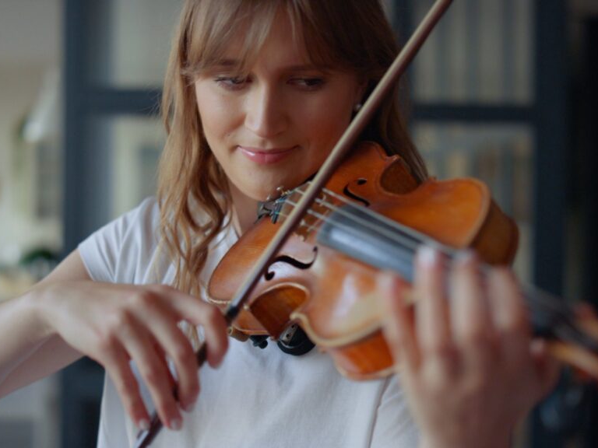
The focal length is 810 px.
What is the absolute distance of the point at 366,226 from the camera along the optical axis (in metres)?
0.71

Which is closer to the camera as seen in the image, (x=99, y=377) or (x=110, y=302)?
(x=110, y=302)

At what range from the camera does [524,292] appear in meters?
0.53

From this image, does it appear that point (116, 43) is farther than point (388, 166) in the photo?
Yes

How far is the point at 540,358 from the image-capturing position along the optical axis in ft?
1.70

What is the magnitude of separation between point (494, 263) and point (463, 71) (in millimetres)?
2157

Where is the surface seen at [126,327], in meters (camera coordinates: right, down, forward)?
(-0.14, 0.08, 0.65)

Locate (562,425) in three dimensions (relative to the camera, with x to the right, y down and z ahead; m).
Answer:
(0.16, 0.13, 0.50)

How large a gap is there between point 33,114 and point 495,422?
19.2 feet

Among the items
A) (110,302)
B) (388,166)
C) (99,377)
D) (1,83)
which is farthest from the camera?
(1,83)

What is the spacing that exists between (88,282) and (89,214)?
5.80 ft

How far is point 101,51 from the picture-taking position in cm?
247

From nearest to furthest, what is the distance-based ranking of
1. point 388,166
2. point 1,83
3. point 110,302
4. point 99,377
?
point 110,302 → point 388,166 → point 99,377 → point 1,83

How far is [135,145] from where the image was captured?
2497 millimetres

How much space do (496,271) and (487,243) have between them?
141 millimetres

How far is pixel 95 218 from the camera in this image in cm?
243

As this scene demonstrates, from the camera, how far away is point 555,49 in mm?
2578

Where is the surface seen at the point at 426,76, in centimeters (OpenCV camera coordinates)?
(42, -49, 265)

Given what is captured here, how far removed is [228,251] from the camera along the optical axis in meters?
0.91

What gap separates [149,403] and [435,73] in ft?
6.31

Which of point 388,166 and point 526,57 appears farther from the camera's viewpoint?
point 526,57

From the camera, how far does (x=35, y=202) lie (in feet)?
23.2
